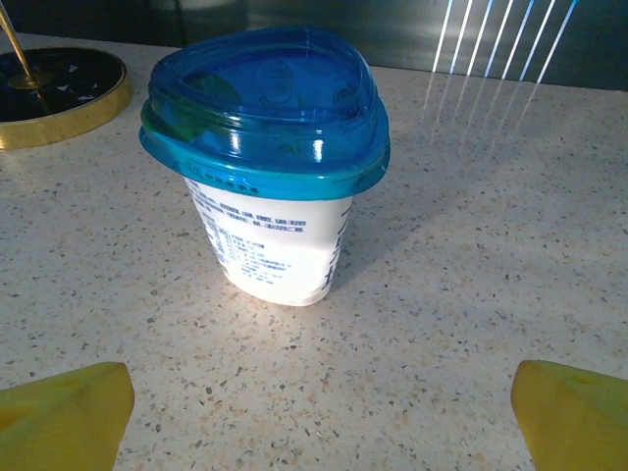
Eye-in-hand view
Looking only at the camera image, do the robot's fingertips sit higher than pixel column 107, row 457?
Yes.
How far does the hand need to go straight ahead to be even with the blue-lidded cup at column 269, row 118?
The blue-lidded cup at column 269, row 118 is 6.1 cm ahead.
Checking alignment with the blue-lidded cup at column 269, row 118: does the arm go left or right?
Left!
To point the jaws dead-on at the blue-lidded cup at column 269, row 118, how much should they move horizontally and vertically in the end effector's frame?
Move 1.7 cm to the left and 5.2 cm up.
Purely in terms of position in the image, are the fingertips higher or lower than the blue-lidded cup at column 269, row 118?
The fingertips are lower in the image.
